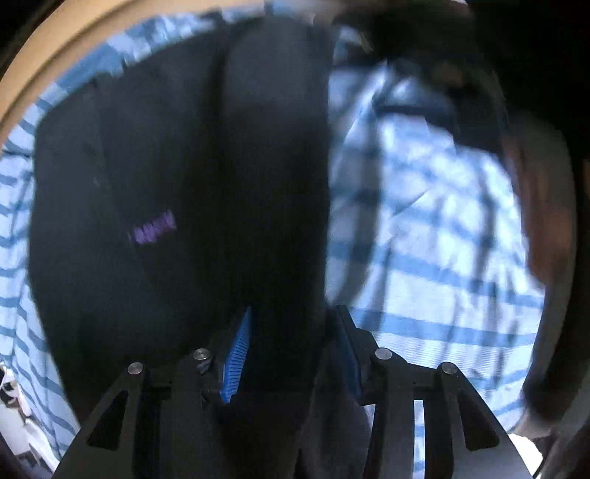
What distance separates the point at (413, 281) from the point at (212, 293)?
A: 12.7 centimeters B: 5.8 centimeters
A
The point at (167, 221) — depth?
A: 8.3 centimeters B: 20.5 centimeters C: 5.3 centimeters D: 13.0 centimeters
D
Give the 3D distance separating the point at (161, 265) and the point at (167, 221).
2.8 centimeters
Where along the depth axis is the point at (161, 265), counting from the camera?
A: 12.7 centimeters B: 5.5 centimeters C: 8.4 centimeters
A
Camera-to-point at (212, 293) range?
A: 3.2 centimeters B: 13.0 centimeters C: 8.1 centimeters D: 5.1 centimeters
B
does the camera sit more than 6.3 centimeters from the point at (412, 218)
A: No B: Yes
B
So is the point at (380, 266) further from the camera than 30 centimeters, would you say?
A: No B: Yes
A
